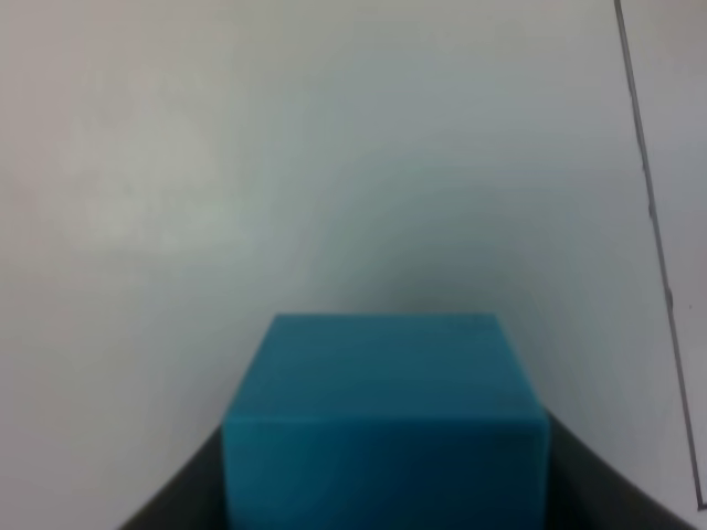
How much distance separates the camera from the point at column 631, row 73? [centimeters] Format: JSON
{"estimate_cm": 27.6}
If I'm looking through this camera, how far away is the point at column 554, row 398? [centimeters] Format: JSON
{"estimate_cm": 27.7}
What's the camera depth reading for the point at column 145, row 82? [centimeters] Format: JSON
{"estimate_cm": 24.3}
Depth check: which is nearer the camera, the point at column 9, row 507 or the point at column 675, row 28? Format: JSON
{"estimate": "point at column 9, row 507"}
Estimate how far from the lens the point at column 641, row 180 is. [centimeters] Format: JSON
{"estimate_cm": 27.8}
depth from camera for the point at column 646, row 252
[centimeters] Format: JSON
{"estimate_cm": 28.1}
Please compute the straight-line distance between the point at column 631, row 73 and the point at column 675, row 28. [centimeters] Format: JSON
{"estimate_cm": 2.9}
